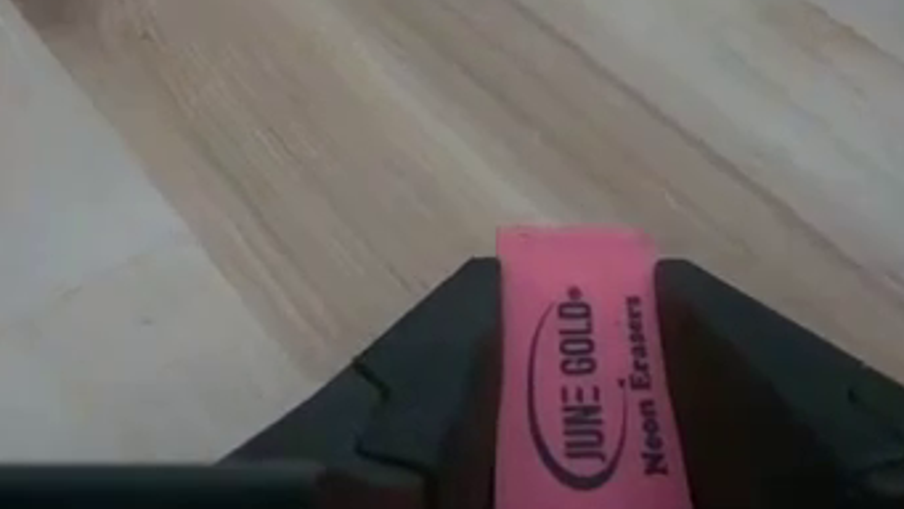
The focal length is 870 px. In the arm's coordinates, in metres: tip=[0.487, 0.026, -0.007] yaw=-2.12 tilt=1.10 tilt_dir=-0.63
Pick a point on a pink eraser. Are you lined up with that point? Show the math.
Pink eraser: at (581, 404)
Where the gripper would land if lowered straight down: (581, 287)
Offset right in the image ~ -0.002 m
Offset up in the image ~ -0.019 m
Image right, in the arm's axes = (cos(yaw), sin(yaw)) = (cos(-2.12), sin(-2.12)) = (-0.522, -0.853)
Image up, in the arm's axes = (-sin(yaw), cos(yaw)) = (0.853, -0.522)
Move = offset right * image right + offset up * image up = -0.002 * (-0.522, -0.853) + (-0.019) * (0.853, -0.522) = (-0.015, 0.012) m
Goal = tip + move = (0.487, 0.026) + (-0.015, 0.012) = (0.472, 0.038) m
Length of the move = sqrt((-0.015)**2 + 0.012**2) = 0.019 m
Lined up (within 0.02 m)? 0.019 < 0.02, so yes
